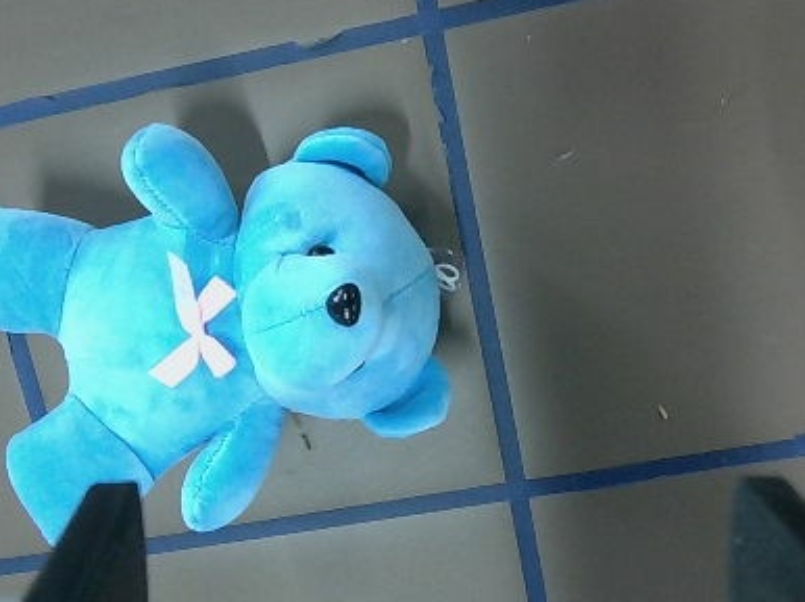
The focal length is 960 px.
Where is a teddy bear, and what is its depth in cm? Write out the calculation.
Position in the image: (224, 334)
Opposite edges: (123, 149), (272, 461)
Apparent size = √((272 − 123)² + (461 − 149)²) = 346 px
Real size ≈ 15.4 cm
Distance from the camera = focal length × real size ÷ apparent size = 960 × 15.4 ÷ 346 = 42.7 cm
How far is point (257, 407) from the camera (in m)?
0.438
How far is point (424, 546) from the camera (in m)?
0.485
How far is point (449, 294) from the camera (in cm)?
46.5
